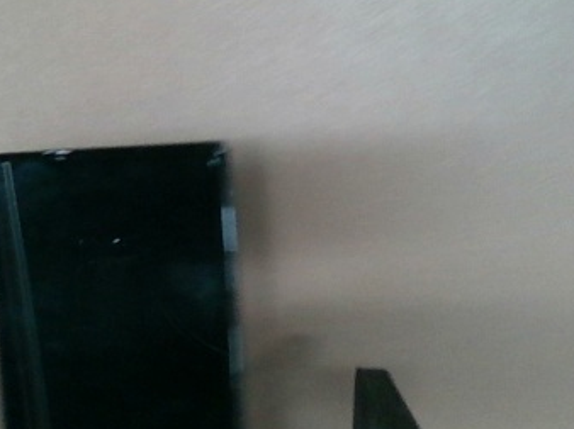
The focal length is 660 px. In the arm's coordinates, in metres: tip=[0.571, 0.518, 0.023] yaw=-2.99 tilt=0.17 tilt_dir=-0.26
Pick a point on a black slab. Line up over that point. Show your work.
Black slab: pixel (116, 336)
Going straight down, the gripper lands at: (174, 364)
Error right in the picture ≈ -0.015 m
Error up in the picture ≈ 0.007 m
Picture right, in the arm's axes = (cos(yaw), sin(yaw)) = (cos(-2.99), sin(-2.99)) = (-0.989, -0.151)
Picture up, in the arm's axes = (-sin(yaw), cos(yaw)) = (0.151, -0.989)
Move = error right × picture right + error up × picture up = -0.015 × (-0.989, -0.151) + 0.007 × (0.151, -0.989) = (0.016, -0.005) m
Target = tip + move = (0.571, 0.518) + (0.016, -0.005) = (0.587, 0.513) m
Length of the move = √(0.016² + (-0.005)²) = 0.017 m
Lined up already (within 0.02 m)? 0.017 < 0.02, so yes
